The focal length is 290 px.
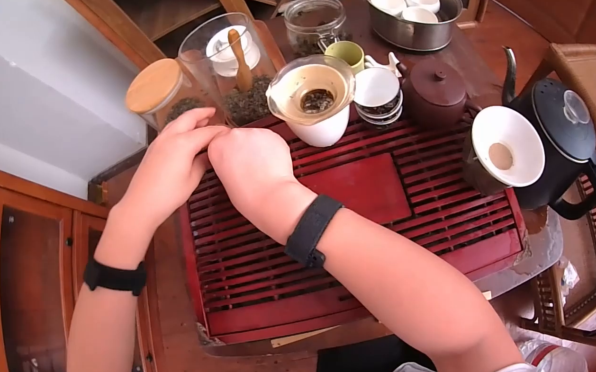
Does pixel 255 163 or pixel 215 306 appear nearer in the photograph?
pixel 255 163

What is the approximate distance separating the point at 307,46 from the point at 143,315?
114.3cm

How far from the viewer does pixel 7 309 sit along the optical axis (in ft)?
2.316

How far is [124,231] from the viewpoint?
9.08 inches

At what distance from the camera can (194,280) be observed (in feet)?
1.108

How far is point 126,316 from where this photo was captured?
22.6cm

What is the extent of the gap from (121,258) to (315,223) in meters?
0.176

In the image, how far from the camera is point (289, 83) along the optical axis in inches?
11.56

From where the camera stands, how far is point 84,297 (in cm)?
20.0

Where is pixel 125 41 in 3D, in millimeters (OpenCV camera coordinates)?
(-523, -484, 723)

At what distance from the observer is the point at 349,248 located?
21.9cm

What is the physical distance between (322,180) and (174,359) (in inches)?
44.14

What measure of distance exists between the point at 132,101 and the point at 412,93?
386 millimetres

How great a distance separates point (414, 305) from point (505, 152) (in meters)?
0.189

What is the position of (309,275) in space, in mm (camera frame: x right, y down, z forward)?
(14, 102, 321)

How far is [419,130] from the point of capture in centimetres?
33.1

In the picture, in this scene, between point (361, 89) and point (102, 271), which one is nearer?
point (102, 271)

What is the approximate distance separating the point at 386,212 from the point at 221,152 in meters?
0.189

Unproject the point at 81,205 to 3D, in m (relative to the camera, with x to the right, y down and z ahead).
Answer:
(-0.734, 0.044, 0.791)

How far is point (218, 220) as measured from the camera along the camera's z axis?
363 millimetres
